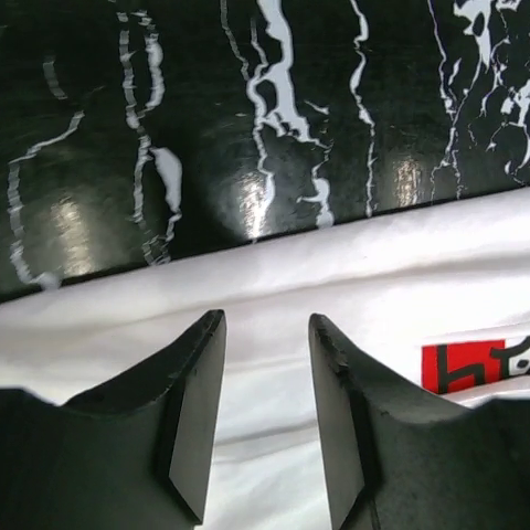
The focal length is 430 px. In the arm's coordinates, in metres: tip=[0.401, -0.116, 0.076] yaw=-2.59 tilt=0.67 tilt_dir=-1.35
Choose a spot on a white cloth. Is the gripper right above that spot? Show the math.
White cloth: at (525, 262)
Spot straight below the gripper: (237, 282)
Error right in the image ≈ 0.159 m
Error up in the image ≈ 0.004 m
Image right, in the arm's axes = (cos(yaw), sin(yaw)) = (cos(-2.59), sin(-2.59)) = (-0.852, -0.524)
Image up, in the arm's axes = (-sin(yaw), cos(yaw)) = (0.524, -0.852)
Move = error right × image right + error up × image up = 0.159 × (-0.852, -0.524) + 0.004 × (0.524, -0.852) = (-0.133, -0.087) m
Goal = tip + move = (0.401, -0.116) + (-0.133, -0.087) = (0.268, -0.203) m
Distance to move = √((-0.133)² + (-0.087)²) = 0.159 m
Lined up (within 0.02 m)? 0.159 ≥ 0.02, so no
